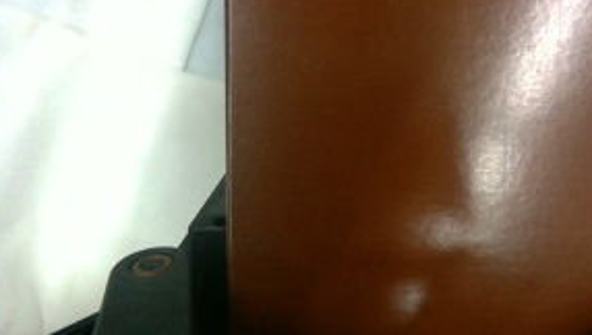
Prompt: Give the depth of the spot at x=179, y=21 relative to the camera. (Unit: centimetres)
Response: I'd say 24.4 centimetres.

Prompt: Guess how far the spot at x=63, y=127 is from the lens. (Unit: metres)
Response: I'd estimate 0.243 metres.

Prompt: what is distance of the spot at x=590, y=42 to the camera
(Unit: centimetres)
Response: I'd say 6.2 centimetres.

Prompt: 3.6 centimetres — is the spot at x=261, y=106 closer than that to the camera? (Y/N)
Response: N

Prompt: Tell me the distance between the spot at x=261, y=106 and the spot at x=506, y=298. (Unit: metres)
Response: It comes to 0.047 metres.

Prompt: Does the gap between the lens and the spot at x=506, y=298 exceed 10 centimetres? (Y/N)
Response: N

